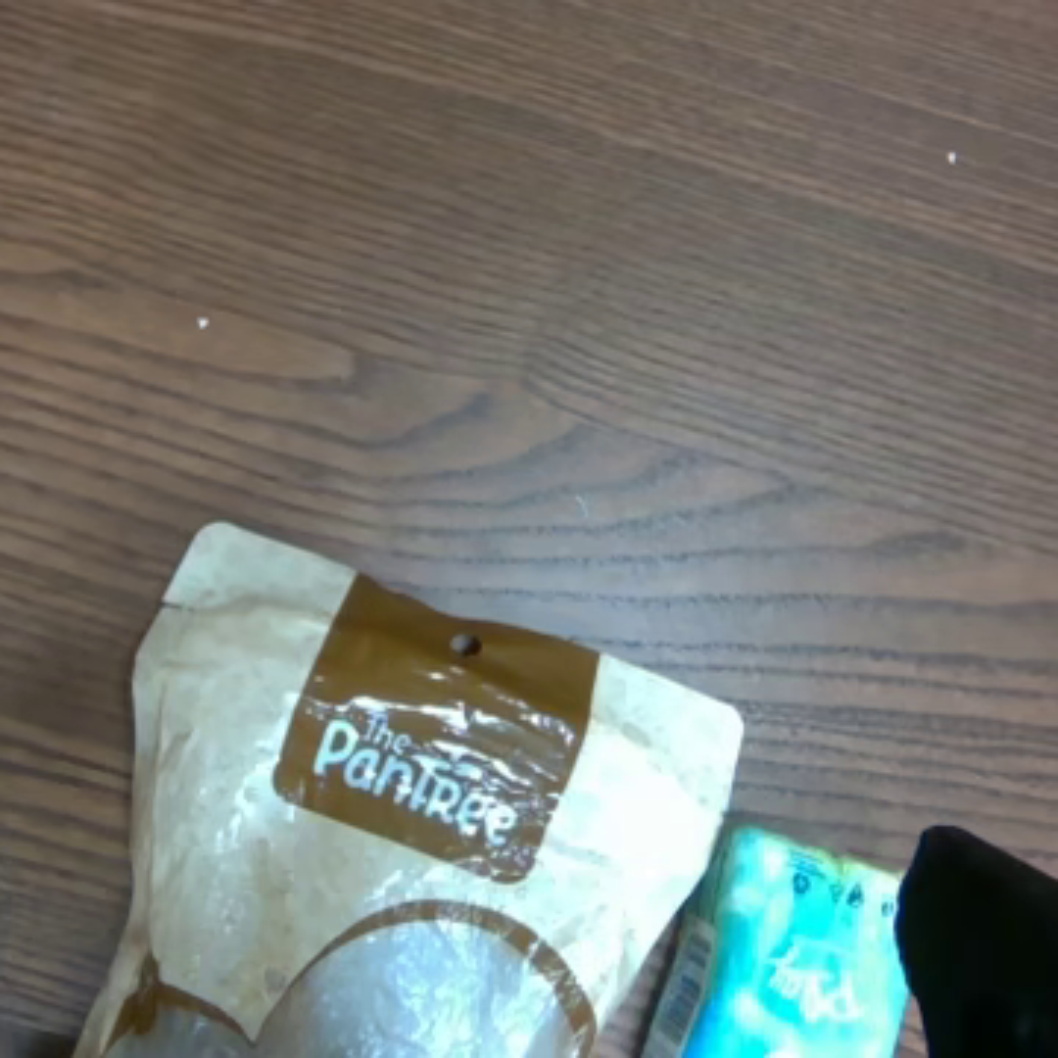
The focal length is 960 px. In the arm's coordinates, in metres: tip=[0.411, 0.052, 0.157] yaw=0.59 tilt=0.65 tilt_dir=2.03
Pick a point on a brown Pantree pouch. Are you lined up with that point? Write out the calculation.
Brown Pantree pouch: pixel (430, 789)
Spot straight below the gripper: (374, 775)
Offset right in the picture ≈ 0.013 m
Offset up in the picture ≈ -0.004 m
Picture right, in the arm's axes = (cos(yaw), sin(yaw)) = (cos(0.59), sin(0.59)) = (0.831, 0.556)
Picture up, in the arm's axes = (-sin(yaw), cos(yaw)) = (-0.556, 0.831)
Move = offset right · picture right + offset up · picture up = 0.013 · (0.831, 0.556) + (-0.004) · (-0.556, 0.831) = (0.013, 0.004) m
Target = tip + move = (0.411, 0.052) + (0.013, 0.004) = (0.424, 0.056) m
Distance to move = √(0.013² + 0.004²) = 0.014 m
Lined up (within 0.02 m)? 0.014 < 0.02, so yes
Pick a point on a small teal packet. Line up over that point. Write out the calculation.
Small teal packet: pixel (783, 988)
Spot straight below the gripper: (374, 775)
Offset right in the picture ≈ 0.099 m
Offset up in the picture ≈ -0.050 m
Picture right, in the arm's axes = (cos(yaw), sin(yaw)) = (cos(0.59), sin(0.59)) = (0.831, 0.556)
Picture up, in the arm's axes = (-sin(yaw), cos(yaw)) = (-0.556, 0.831)
Move = offset right · picture right + offset up · picture up = 0.099 · (0.831, 0.556) + (-0.050) · (-0.556, 0.831) = (0.110, 0.013) m
Target = tip + move = (0.411, 0.052) + (0.110, 0.013) = (0.521, 0.065) m
Distance to move = √(0.110² + 0.013²) = 0.111 m
Lined up before moving (within 0.02 m)? 0.111 ≥ 0.02, so no
